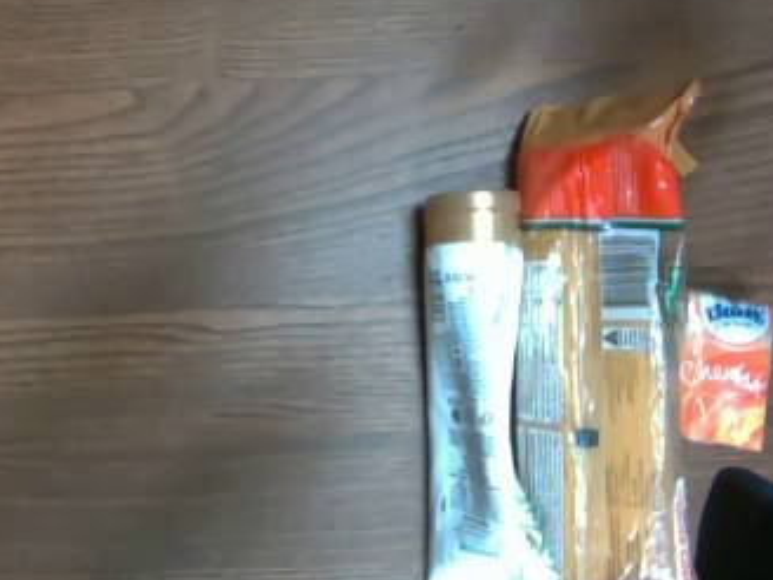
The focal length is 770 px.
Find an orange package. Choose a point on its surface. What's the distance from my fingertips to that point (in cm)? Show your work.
Where the fingertips would meet: pixel (274, 512), depth ≈ 9.5 cm
Orange package: pixel (731, 328), depth ≈ 37.9 cm
Forward = object depth − fingertip depth = 37.9 − 9.5 = 28.4 cm
Right of the fingertips ≈ 22.5 cm
Down from the fingertips ≈ 1.0 cm
Total distance = √(forward² + right² + down²) = √(28.4² + 22.5² + 1.0²) = 36.2 cm
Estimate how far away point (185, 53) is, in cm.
42.6
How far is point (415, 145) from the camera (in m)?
0.420
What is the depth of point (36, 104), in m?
0.425
